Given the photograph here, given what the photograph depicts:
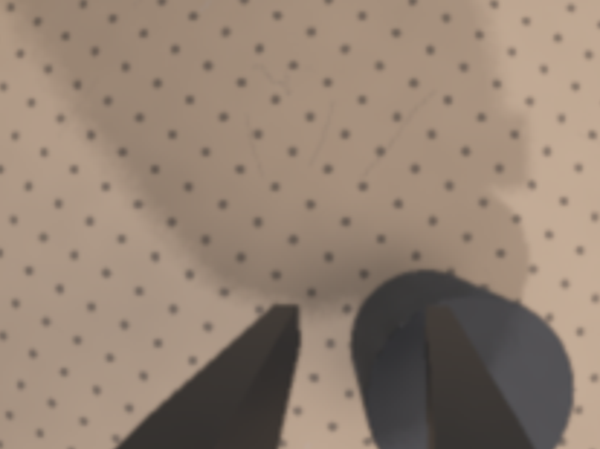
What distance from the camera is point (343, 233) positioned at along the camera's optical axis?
0.220m

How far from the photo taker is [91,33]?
221 mm

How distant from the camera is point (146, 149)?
221 mm

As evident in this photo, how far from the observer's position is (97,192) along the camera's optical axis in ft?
0.726

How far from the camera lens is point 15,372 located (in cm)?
22.3

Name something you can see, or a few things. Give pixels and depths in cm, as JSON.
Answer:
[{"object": "cylinder", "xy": [500, 343], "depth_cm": 14.8}]

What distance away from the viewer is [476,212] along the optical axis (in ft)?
0.716

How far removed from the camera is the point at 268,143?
0.721 feet

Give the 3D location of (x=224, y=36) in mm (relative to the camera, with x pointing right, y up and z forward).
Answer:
(-25, 60, 219)

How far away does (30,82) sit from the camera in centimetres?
22.1
